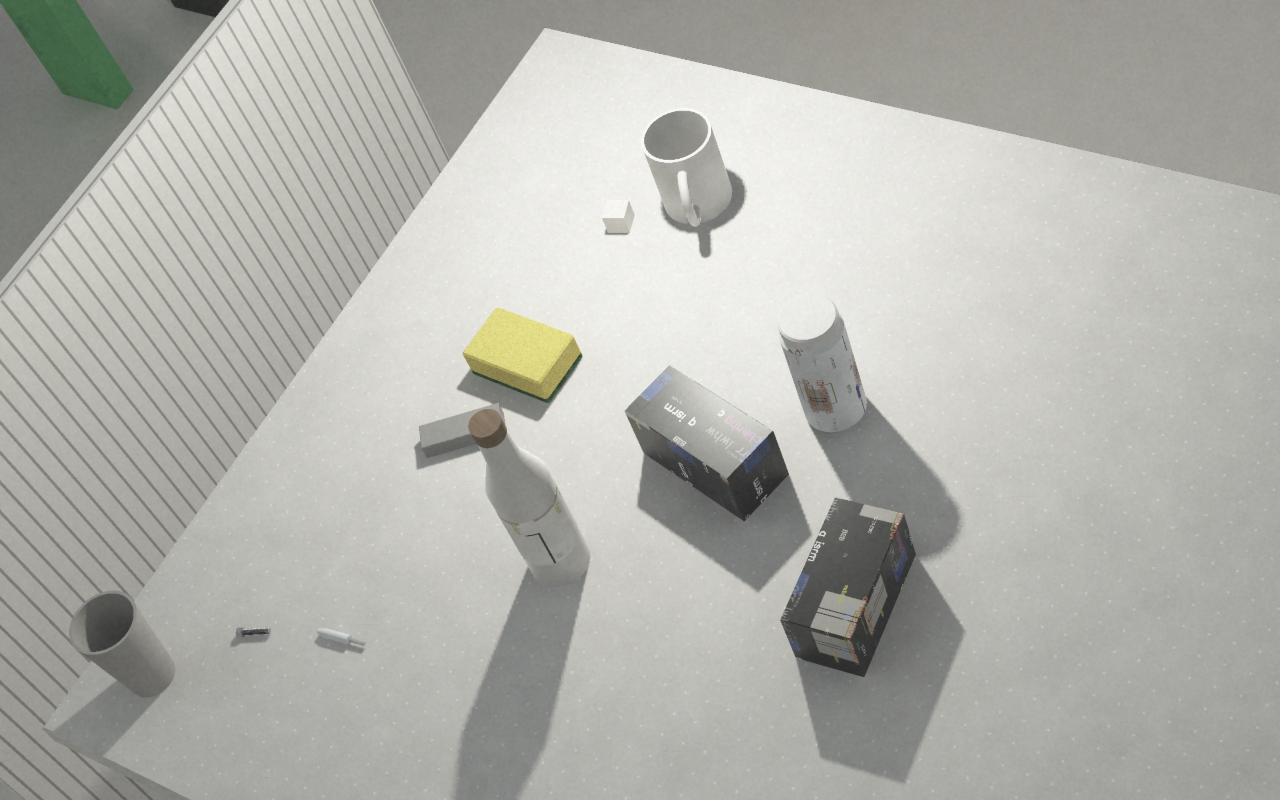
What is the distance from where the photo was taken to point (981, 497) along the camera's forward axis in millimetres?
1884

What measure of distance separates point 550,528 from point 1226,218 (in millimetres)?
723

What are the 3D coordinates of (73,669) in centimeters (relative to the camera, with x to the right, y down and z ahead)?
(-67.3, 32.0, 244.7)

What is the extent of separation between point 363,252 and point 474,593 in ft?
2.798

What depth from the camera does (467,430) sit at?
6.762ft

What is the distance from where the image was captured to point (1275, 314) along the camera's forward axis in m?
1.917

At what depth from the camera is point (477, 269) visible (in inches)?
87.06

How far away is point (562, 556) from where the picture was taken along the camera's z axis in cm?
191.1

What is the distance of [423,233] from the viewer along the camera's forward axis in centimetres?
226.3

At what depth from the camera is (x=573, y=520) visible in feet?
6.281

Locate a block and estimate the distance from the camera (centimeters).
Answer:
(618,216), 216.9 centimeters

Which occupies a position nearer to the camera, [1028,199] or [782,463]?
[782,463]

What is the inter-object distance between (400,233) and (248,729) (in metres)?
0.604

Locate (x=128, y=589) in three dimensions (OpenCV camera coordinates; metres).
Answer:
(-0.619, 0.229, 2.492)

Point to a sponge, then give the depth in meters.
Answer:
(522, 354), 2.077 meters

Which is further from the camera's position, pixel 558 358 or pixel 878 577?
pixel 558 358

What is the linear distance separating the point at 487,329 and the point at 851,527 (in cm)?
48.6

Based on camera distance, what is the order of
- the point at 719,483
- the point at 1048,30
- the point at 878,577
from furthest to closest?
the point at 1048,30 → the point at 719,483 → the point at 878,577

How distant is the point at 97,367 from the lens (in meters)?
2.342
